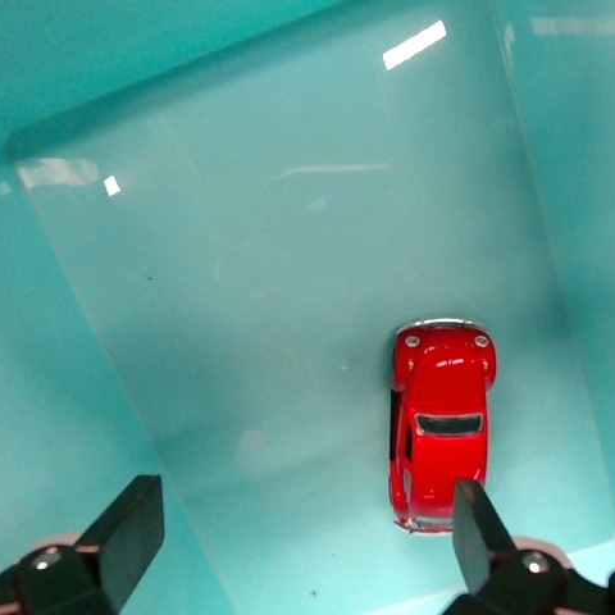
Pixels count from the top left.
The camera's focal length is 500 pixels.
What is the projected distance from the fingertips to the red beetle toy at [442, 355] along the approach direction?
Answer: 6.1 centimetres.
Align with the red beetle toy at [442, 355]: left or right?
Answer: Right.
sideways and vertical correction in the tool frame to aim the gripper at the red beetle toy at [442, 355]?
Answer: Right 5.5 centimetres; up 3.2 centimetres.
